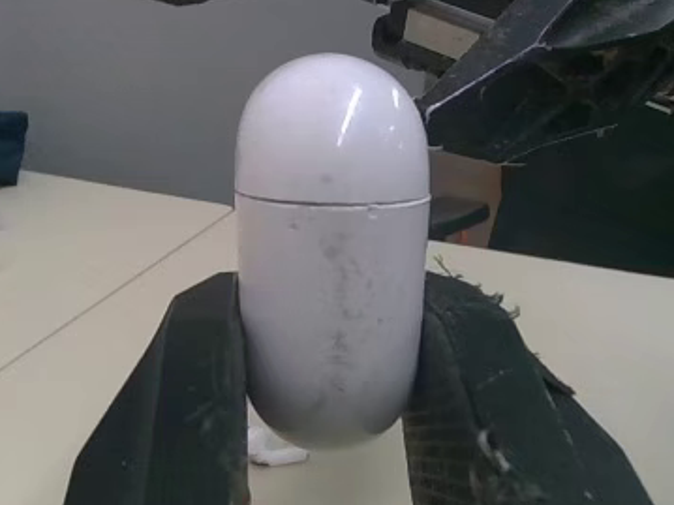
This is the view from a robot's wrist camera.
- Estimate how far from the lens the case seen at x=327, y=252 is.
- 75 mm.
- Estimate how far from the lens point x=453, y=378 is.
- 72 mm.
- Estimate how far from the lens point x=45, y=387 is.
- 346 mm.
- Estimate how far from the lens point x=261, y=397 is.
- 82 mm.
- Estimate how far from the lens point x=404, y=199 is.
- 78 mm.
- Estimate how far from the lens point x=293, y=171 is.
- 76 mm.
